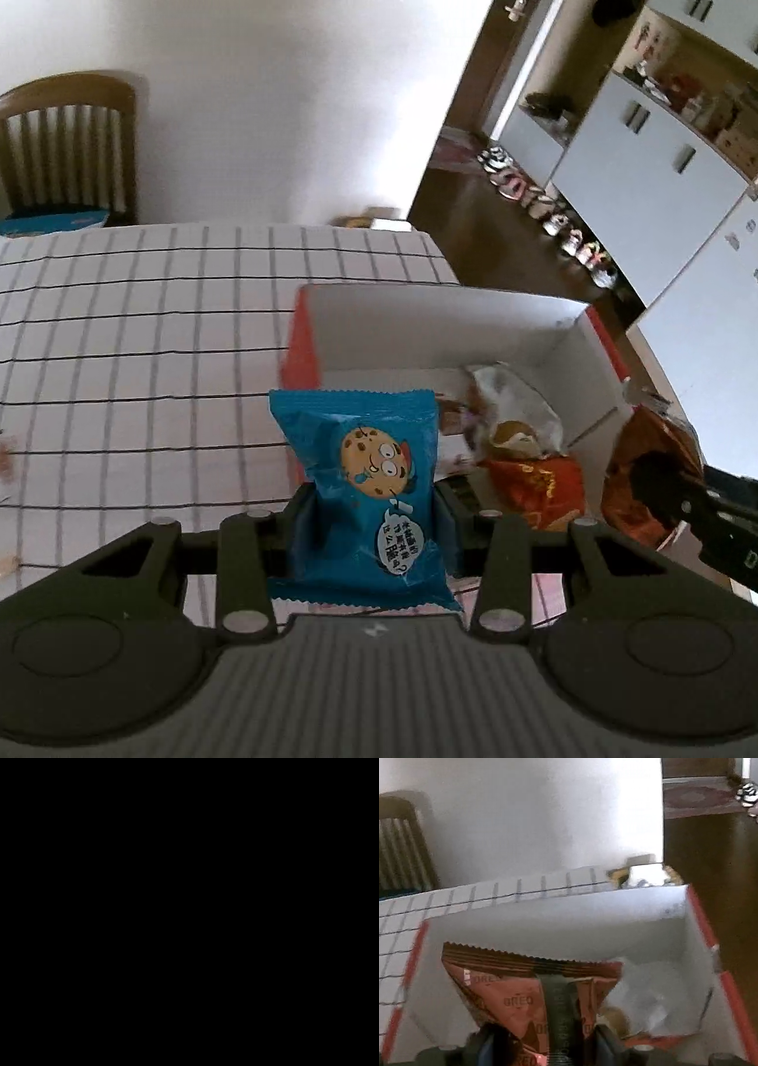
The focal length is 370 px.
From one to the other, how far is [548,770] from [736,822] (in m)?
1.60

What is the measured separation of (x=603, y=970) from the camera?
0.394ft

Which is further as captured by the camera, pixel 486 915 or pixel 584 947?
pixel 584 947

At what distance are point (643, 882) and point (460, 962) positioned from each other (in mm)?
1132

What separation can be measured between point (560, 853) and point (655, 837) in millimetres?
344

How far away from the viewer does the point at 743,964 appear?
131.7 centimetres

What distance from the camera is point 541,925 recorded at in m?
0.37

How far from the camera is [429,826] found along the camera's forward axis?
3.835 ft

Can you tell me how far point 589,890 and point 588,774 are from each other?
0.70 metres

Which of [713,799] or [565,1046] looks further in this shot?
[713,799]

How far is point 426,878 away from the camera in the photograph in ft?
3.81

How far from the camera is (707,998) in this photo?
0.30 m

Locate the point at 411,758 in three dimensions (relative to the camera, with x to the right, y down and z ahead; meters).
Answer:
(-0.484, -0.496, 1.006)

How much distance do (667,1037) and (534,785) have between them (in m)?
0.98

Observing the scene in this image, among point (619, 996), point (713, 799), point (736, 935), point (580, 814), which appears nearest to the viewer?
point (619, 996)

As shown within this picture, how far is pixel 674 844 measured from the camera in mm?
2034

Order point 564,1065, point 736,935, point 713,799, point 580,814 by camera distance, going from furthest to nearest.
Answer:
point 713,799, point 736,935, point 580,814, point 564,1065

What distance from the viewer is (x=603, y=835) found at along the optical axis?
4.110 ft

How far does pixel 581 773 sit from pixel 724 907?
3.035 ft

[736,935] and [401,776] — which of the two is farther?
[736,935]

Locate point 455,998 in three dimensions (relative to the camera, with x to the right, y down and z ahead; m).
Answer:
(-0.134, 0.101, 0.408)

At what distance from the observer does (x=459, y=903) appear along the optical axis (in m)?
0.55

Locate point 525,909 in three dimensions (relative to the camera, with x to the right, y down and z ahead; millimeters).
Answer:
(-43, -2, 361)
